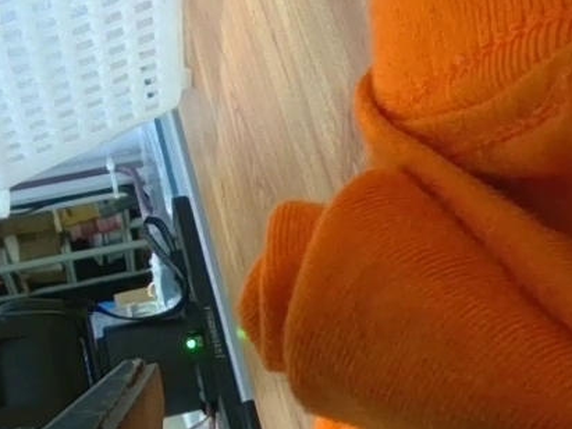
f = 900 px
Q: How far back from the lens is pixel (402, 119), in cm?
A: 10.6
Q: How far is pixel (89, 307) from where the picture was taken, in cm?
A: 54.3
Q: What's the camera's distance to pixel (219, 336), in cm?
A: 52.4
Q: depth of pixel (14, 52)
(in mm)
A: 359
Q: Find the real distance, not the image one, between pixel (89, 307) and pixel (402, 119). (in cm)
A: 46.2
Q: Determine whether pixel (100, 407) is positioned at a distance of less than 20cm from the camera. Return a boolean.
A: True
